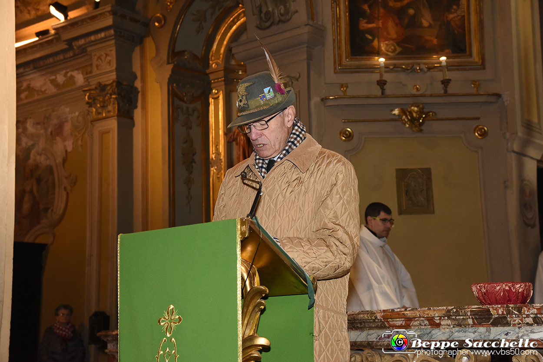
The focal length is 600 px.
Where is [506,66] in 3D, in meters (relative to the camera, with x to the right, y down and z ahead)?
(2.34, -1.14, 6.00)

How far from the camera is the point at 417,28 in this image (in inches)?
245

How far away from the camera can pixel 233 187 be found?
7.99 feet

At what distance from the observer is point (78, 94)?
30.6 feet

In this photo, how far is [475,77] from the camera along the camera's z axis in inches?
237

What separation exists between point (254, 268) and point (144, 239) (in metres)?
0.32

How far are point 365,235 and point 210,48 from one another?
487 cm

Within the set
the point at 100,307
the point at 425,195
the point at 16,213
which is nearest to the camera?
the point at 425,195

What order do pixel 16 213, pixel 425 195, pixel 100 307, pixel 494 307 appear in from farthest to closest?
pixel 16 213
pixel 100 307
pixel 425 195
pixel 494 307

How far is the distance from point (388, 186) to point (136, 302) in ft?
14.7

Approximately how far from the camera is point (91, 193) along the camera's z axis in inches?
346

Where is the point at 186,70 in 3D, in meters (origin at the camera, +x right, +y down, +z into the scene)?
(-1.25, -1.63, 8.84)

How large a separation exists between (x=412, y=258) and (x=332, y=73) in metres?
2.00

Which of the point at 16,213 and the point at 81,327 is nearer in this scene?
the point at 81,327

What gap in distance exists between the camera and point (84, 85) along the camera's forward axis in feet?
30.2

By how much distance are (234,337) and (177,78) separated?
755 centimetres

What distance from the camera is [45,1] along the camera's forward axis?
981 centimetres

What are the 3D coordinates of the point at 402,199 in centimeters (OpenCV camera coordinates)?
(128, 18, 589)

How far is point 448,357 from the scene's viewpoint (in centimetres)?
242

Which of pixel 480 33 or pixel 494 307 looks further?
pixel 480 33

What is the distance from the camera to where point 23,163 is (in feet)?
33.2

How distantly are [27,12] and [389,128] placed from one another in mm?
7014
